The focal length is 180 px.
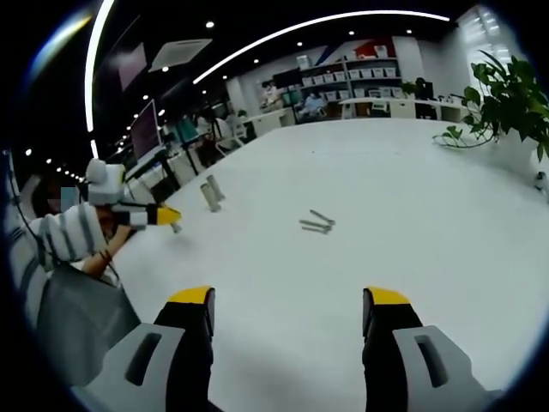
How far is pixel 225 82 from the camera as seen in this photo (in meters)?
4.991

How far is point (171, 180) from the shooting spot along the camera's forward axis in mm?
862

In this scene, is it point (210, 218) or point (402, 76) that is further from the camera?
point (402, 76)

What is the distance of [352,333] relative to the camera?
0.126 meters

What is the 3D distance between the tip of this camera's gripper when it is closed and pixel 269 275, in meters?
0.088

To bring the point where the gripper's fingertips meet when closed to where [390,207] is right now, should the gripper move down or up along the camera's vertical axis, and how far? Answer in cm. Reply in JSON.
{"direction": "up", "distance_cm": 6.6}

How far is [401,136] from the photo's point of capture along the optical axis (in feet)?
1.630

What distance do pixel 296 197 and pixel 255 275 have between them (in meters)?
0.172

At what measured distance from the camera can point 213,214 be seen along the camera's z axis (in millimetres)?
378

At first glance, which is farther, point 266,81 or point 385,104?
point 266,81

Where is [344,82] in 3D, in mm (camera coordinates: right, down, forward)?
(1663, -3460, 3860)

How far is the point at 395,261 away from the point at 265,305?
5.98 inches

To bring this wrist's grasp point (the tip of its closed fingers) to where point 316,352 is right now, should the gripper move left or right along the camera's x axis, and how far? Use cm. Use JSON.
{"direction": "right", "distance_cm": 2.5}

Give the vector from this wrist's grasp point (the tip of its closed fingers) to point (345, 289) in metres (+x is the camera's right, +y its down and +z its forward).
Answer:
(0.060, 0.020, 0.041)

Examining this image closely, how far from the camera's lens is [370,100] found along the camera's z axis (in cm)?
236.7

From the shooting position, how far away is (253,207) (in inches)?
13.90

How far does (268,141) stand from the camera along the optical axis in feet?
2.797

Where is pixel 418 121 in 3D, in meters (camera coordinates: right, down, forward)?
(0.694, -0.456, 0.660)

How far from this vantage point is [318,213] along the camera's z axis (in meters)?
0.277

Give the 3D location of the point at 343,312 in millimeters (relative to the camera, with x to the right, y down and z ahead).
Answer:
(57, 97, 146)

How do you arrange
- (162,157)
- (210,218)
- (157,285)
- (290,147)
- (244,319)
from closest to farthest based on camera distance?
(244,319) → (157,285) → (210,218) → (290,147) → (162,157)

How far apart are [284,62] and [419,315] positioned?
19.864ft

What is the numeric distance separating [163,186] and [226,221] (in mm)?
2296

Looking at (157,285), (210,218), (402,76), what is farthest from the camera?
(402,76)

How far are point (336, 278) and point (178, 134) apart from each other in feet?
6.831

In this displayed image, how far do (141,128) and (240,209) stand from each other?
78.3 centimetres
